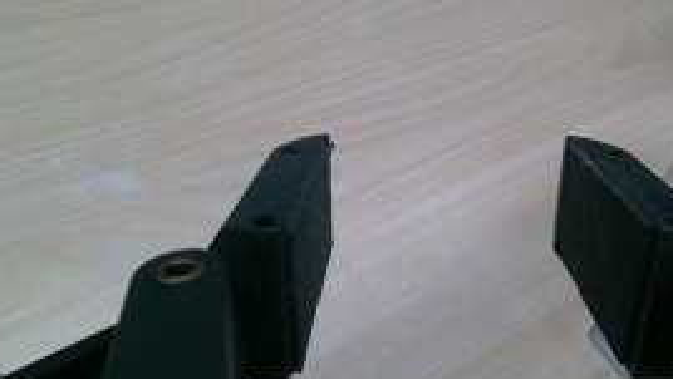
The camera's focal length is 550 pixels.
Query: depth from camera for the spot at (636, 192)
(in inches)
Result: 3 inches
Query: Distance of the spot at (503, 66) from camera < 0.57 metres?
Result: yes
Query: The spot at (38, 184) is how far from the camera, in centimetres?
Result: 25 centimetres
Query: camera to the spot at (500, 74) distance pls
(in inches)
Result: 12 inches
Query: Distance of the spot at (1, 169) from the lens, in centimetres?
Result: 25 centimetres
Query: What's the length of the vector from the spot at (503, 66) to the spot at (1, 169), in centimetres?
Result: 26 centimetres
